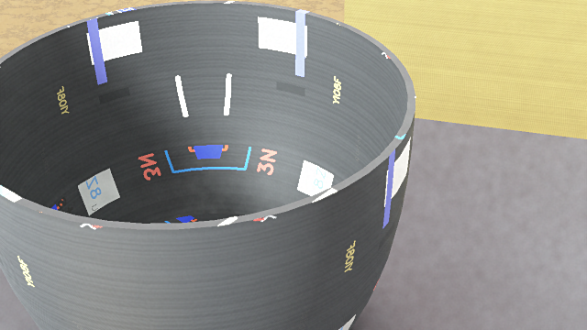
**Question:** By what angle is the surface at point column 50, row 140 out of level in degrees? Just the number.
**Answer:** 82

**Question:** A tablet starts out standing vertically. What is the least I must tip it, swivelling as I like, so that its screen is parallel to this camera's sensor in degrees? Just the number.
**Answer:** 34

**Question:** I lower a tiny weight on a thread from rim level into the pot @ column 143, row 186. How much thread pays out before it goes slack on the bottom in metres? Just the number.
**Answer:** 0.111

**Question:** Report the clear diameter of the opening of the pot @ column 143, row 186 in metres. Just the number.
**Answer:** 0.172

